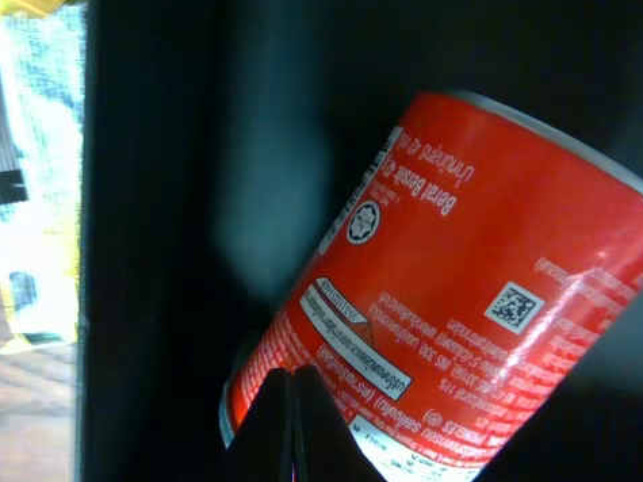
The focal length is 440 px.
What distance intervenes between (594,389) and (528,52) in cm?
11.7

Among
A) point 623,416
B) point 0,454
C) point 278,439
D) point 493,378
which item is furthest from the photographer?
point 0,454

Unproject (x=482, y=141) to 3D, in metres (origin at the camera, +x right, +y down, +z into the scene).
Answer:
(0.032, -0.020, 0.089)

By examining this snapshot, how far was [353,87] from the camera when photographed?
0.143 meters

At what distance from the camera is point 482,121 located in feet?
0.295

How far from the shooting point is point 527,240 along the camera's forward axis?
8.8 centimetres

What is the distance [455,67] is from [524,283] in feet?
0.268

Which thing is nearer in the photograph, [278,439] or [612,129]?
[278,439]

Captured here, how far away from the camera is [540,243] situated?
8.8cm

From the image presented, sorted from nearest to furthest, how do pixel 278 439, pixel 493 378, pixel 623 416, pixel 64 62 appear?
pixel 278 439, pixel 493 378, pixel 64 62, pixel 623 416

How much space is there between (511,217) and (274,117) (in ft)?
0.284

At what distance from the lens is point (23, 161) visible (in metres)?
0.128

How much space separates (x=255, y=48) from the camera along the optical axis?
0.141 meters

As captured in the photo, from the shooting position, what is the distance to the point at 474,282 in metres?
0.089

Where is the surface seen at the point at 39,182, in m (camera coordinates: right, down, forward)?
(-0.088, -0.018, 0.130)

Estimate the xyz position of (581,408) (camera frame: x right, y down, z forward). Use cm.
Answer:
(9.2, 6.0, 16.3)

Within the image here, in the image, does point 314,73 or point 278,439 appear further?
point 314,73

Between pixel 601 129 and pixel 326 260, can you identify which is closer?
pixel 326 260

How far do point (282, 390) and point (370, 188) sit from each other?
0.050 m

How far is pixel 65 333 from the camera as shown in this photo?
0.144m

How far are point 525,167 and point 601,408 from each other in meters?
0.121

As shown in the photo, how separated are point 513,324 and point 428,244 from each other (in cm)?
2.3

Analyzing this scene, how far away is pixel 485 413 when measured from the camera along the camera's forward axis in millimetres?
95
